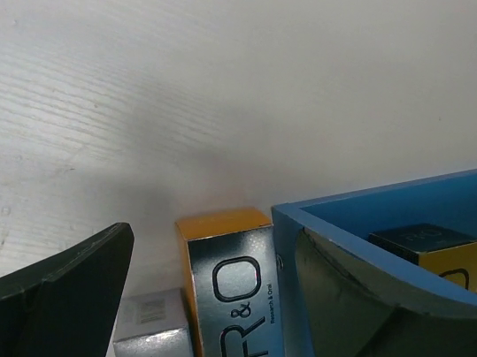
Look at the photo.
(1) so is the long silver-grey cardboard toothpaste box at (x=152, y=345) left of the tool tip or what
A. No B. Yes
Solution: B
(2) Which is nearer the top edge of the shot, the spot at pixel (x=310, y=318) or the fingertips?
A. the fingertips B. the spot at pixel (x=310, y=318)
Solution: A
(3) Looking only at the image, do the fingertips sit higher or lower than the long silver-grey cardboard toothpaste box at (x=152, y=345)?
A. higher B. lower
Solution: A
